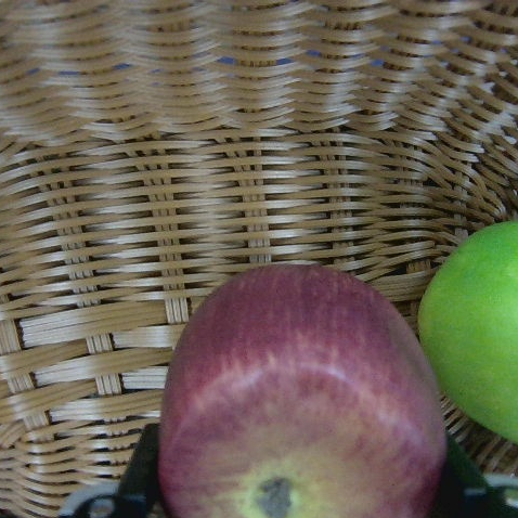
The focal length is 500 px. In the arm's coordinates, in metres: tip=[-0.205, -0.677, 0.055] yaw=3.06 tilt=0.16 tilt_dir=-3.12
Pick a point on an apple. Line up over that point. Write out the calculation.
Apple: at (301, 414)
Going straight down, the gripper lands at: (290, 442)
Offset right in the image ≈ -0.007 m (as if seen from straight overhead; perspective puts the point's pixel right of the landing spot)
Offset up in the image ≈ 0.028 m
Image right, in the arm's axes = (cos(yaw), sin(yaw)) = (cos(3.06), sin(3.06)) = (-0.997, 0.082)
Image up, in the arm's axes = (-sin(yaw), cos(yaw)) = (-0.082, -0.997)
Move = offset right × image right + offset up × image up = -0.007 × (-0.997, 0.082) + 0.028 × (-0.082, -0.997) = (0.005, -0.028) m
Target = tip + move = (-0.205, -0.677) + (0.005, -0.028) = (-0.200, -0.705) m
Distance to move = √(0.005² + (-0.028)²) = 0.028 m
Lined up before the move (within 0.02 m)? 0.028 ≥ 0.02, so no
